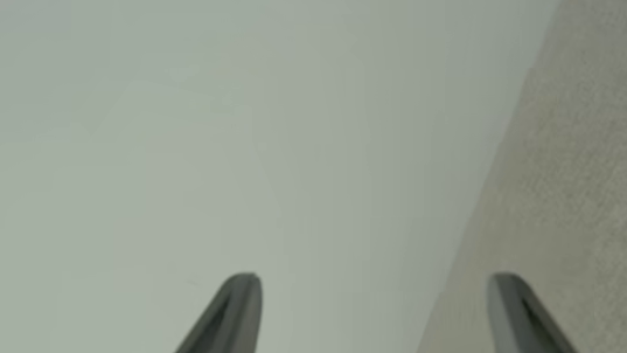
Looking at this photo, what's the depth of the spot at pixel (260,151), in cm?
approximately 65.2 cm
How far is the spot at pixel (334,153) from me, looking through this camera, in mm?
approximately 645 mm
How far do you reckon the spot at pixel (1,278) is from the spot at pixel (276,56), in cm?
approximately 46.6 cm
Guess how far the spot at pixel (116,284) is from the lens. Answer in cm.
approximately 74.4 cm
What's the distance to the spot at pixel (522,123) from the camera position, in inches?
approximately 14.8 in
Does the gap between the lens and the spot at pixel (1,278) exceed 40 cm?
yep
